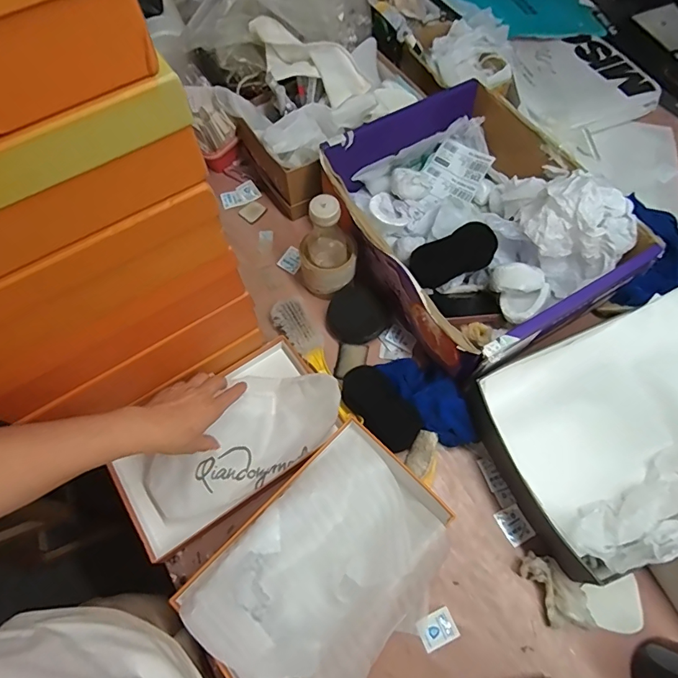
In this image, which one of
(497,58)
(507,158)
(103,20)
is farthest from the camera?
(497,58)

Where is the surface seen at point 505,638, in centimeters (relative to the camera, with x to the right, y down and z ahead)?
(20.1, 36.1, 53.8)

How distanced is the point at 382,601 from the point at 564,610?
22.4 cm

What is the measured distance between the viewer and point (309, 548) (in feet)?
1.71

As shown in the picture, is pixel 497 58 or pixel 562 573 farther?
pixel 497 58

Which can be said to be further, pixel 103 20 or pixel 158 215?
pixel 158 215

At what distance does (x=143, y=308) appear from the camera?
17.45 inches

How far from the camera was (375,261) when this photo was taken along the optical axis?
66.2 cm

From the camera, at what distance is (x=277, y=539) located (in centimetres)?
50.3

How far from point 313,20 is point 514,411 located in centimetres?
73.6

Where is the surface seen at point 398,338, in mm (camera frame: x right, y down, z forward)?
(92, 0, 694)

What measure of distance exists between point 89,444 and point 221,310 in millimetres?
201

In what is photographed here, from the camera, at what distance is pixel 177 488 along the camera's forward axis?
0.58 metres

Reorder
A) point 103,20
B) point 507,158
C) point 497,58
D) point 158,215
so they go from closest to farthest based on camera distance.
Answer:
point 103,20
point 158,215
point 507,158
point 497,58

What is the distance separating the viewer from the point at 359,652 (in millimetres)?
458

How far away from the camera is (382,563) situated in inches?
19.51

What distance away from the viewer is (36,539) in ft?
3.68

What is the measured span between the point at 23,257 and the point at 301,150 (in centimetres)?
47.2

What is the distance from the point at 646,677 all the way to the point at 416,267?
1.841 feet

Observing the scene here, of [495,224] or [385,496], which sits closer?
[385,496]

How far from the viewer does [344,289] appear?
0.71 m

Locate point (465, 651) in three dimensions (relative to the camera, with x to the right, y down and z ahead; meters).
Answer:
(0.150, 0.372, 0.530)

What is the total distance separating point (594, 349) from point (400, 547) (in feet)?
1.23
